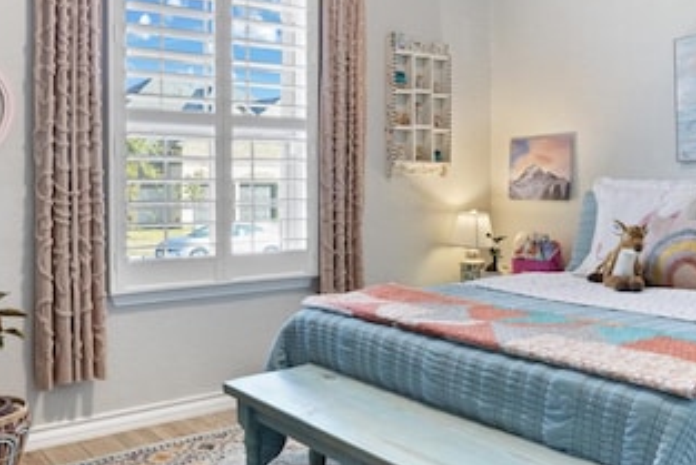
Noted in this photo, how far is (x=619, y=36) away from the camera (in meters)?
3.97

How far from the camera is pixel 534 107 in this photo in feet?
14.5

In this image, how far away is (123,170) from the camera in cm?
315

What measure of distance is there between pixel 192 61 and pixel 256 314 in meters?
1.28

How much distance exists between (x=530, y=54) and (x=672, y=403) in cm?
312

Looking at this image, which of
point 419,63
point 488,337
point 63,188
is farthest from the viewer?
point 419,63

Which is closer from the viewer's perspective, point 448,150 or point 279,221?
point 279,221

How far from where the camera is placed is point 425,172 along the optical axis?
4.30 m

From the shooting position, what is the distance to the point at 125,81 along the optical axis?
3.13m

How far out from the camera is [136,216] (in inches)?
126

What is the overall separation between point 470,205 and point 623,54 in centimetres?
124

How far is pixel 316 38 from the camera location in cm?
373

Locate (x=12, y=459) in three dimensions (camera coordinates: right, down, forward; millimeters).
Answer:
(-1206, 809, 2624)

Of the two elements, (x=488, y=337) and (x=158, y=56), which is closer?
(x=488, y=337)

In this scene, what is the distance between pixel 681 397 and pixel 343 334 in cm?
112

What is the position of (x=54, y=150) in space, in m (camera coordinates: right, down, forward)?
(-1.19, -0.34, 2.92)

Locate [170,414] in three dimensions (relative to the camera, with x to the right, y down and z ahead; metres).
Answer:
(-0.82, 0.83, 3.37)

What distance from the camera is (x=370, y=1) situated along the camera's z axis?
400 cm

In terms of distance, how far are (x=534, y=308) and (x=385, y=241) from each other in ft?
5.00

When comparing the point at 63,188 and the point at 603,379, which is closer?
the point at 603,379

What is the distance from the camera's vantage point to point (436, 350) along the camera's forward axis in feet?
7.21

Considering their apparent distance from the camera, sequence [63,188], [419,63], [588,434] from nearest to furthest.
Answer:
[588,434]
[63,188]
[419,63]

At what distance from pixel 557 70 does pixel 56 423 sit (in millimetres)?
3227
